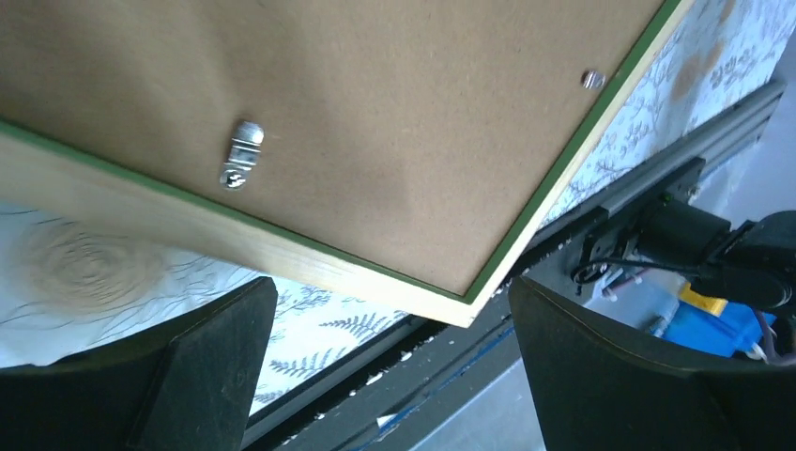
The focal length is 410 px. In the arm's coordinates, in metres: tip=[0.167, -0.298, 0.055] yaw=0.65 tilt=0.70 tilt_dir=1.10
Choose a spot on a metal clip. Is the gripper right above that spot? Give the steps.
Metal clip: at (247, 138)
Going straight down, the gripper lands at: (350, 242)
Error right in the image: about -0.032 m
Error up in the image: about 0.051 m
Image right, in the arm's axes = (cos(yaw), sin(yaw)) = (cos(0.65), sin(0.65)) = (0.796, 0.605)
Image up, in the arm's axes = (-sin(yaw), cos(yaw)) = (-0.605, 0.796)
Move = error right * image right + error up * image up = -0.032 * (0.796, 0.605) + 0.051 * (-0.605, 0.796) = (-0.056, 0.021) m
New position = tip + move = (0.167, -0.298) + (-0.056, 0.021) = (0.111, -0.277) m
Length of the move = sqrt((-0.056)^2 + 0.021^2) = 0.060 m
Lined up (within 0.02 m)? 0.060 >= 0.02, so no
